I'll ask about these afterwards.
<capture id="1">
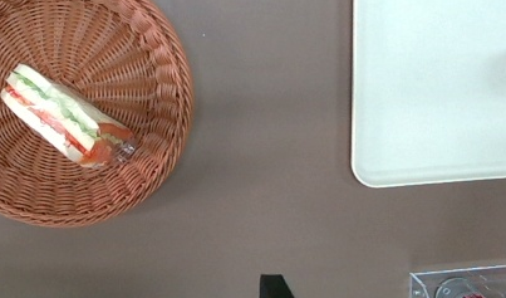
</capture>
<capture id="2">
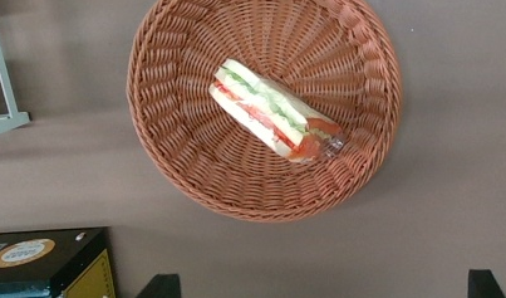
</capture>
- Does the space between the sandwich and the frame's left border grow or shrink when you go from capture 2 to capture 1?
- Shrink.
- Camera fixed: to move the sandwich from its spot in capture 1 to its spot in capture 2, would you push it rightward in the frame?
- Yes.
